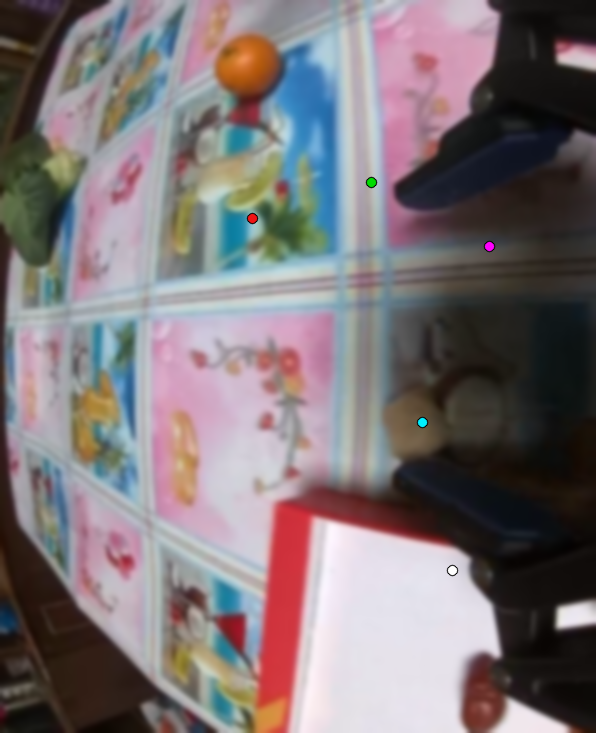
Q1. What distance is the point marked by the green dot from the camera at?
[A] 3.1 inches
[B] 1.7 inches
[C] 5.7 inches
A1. C

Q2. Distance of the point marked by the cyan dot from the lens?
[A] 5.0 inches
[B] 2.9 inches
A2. A

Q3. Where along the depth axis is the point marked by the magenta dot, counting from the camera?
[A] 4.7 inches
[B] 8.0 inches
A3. A

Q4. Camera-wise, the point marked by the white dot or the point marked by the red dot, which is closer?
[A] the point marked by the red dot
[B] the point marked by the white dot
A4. B

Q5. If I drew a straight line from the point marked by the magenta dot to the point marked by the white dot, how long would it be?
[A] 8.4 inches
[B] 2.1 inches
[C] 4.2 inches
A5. C

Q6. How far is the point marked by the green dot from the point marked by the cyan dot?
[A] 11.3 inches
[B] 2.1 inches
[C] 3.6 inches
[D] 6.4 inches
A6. C

